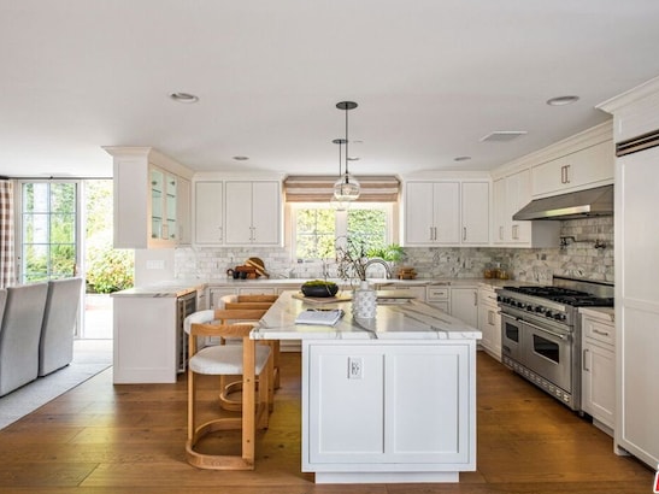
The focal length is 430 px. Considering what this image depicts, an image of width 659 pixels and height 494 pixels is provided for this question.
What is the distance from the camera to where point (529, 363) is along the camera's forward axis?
4.06 meters

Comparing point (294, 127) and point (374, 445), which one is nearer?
point (374, 445)

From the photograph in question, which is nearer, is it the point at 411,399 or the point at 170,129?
the point at 411,399

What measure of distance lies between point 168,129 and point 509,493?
3.55 metres

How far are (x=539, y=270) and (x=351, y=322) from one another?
340 cm

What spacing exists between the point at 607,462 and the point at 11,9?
3972 millimetres

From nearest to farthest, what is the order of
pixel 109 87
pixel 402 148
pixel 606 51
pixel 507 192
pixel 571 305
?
pixel 606 51, pixel 109 87, pixel 571 305, pixel 402 148, pixel 507 192

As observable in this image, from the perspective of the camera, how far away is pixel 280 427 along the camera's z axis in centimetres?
320

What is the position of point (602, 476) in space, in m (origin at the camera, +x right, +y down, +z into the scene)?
(1.60, 1.34, 2.53)

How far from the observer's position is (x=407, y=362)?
7.88 feet

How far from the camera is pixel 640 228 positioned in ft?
8.49

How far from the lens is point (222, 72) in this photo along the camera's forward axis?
247 cm

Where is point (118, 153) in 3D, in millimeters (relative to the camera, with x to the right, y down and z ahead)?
(-2111, -934, 4303)

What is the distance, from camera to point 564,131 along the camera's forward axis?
12.1 feet

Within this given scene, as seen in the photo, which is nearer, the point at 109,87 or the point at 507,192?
the point at 109,87

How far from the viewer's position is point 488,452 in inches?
111

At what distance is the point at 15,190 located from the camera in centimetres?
612

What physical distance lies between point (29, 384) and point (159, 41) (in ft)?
12.3

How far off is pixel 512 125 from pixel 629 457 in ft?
8.20

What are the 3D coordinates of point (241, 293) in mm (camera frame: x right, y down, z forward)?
(-1082, 571, 5292)

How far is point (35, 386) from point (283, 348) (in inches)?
104

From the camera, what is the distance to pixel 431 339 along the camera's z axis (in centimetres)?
239

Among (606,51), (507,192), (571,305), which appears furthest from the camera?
(507,192)
